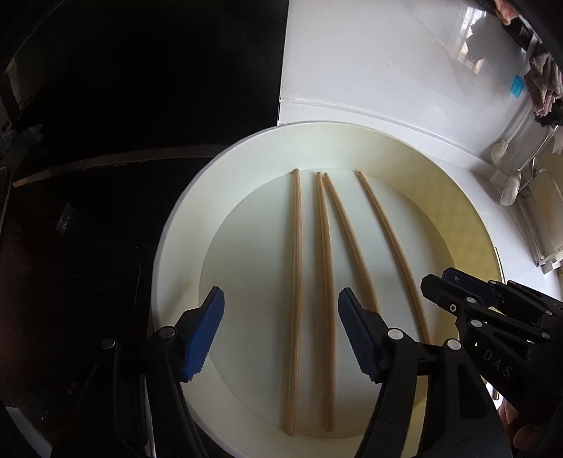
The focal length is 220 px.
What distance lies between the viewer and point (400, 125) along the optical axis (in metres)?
0.280

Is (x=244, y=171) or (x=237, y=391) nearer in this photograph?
(x=237, y=391)

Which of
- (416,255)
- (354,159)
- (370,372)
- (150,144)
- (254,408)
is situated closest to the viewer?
(370,372)

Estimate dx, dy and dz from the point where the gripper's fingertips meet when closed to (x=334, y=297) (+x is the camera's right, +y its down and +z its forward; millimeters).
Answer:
(40, 13, 27)

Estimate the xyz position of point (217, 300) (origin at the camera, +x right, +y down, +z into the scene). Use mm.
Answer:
(-33, 34, 106)

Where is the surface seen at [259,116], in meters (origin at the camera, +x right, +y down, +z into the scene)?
(-0.024, -0.132, 0.213)

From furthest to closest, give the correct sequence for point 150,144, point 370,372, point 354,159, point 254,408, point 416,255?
point 150,144 > point 354,159 > point 416,255 > point 254,408 > point 370,372

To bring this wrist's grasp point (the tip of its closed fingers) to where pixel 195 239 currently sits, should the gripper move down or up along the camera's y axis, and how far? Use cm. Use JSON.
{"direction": "up", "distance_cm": 3.2}

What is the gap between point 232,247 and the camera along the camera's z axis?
0.567 feet

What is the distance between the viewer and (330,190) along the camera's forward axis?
206mm

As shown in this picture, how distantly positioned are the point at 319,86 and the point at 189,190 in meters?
0.243

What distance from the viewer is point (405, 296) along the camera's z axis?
0.165m

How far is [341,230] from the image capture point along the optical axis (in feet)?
0.619

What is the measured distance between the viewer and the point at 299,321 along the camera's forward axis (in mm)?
148

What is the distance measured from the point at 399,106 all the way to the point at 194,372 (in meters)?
0.386

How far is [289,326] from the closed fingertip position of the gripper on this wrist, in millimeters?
36

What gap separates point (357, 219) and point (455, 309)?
0.122 m

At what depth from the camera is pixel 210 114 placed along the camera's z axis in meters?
0.206

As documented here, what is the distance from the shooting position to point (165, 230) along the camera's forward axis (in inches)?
4.50

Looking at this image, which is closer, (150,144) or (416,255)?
(416,255)

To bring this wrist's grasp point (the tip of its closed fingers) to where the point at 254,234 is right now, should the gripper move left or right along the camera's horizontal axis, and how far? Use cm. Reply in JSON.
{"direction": "left", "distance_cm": 2.2}

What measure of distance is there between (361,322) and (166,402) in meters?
0.081

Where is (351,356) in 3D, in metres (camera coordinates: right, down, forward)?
(0.053, 0.092, 0.139)

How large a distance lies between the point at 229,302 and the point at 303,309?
0.055 meters

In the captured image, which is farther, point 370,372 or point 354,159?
point 354,159

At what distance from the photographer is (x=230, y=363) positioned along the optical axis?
13.1 centimetres

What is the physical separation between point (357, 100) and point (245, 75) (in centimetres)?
18.1
